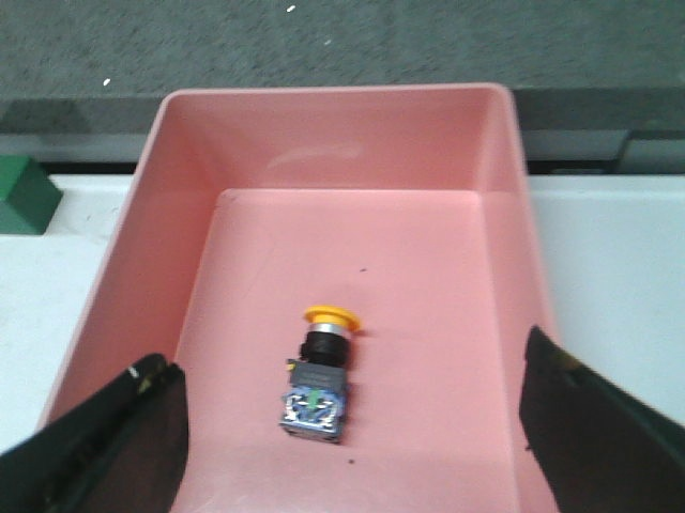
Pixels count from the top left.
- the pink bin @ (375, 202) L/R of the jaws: Right.
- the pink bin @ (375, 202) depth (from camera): 42.7 cm.
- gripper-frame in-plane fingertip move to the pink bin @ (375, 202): 2.4 cm right, then 4.7 cm down.
